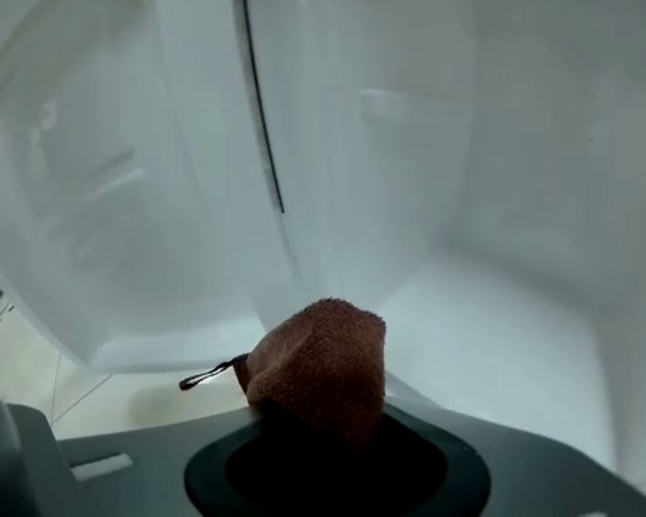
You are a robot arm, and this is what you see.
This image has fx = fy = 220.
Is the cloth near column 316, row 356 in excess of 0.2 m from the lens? No
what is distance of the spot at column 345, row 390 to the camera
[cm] 7.4 cm
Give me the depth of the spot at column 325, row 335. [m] 0.082 m
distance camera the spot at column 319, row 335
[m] 0.082 m
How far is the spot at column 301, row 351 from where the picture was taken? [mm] 81 mm
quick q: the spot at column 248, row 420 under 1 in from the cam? No
